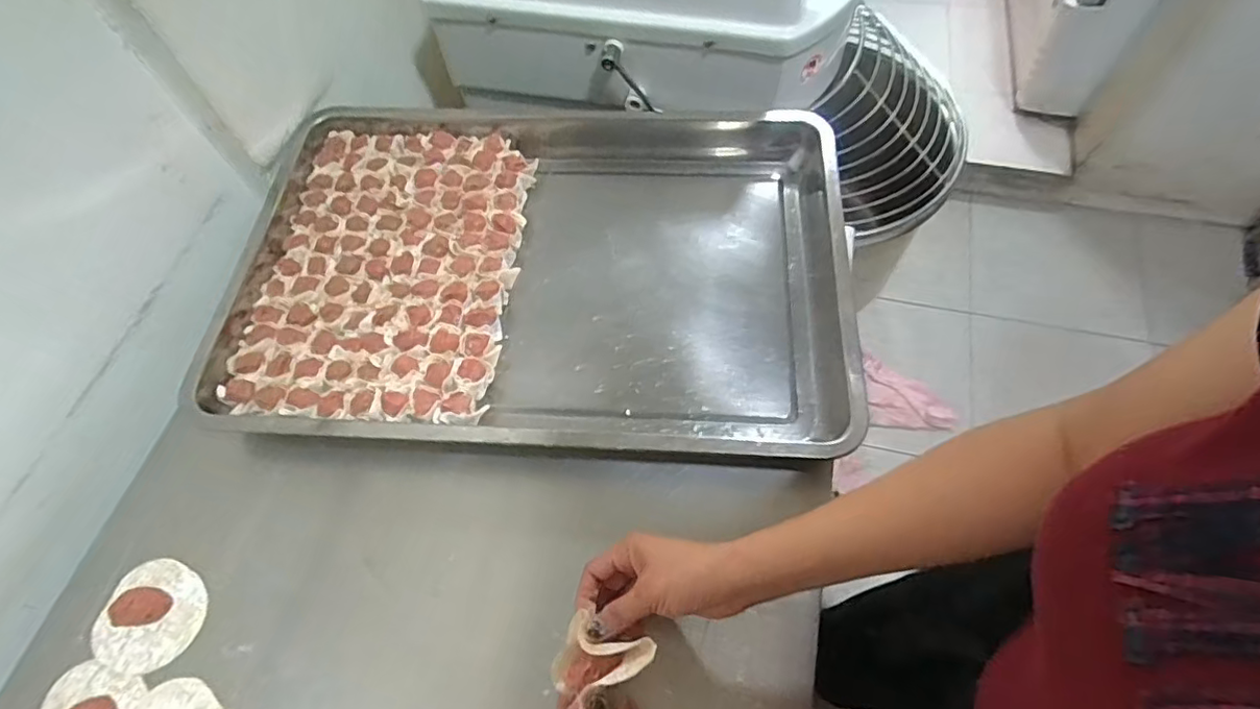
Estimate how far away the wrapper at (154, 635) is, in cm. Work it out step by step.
Edges: (183, 563), (115, 672)
Physical size ≈ 10.2 cm
Size in pixels = √((183 − 115)² + (672 − 563)²) = 128 px
Focal length ≈ 610 px
Distance from the camera = focal length × physical size / size in pixels = 610 × 10.2 / 128 = 48.6 cm
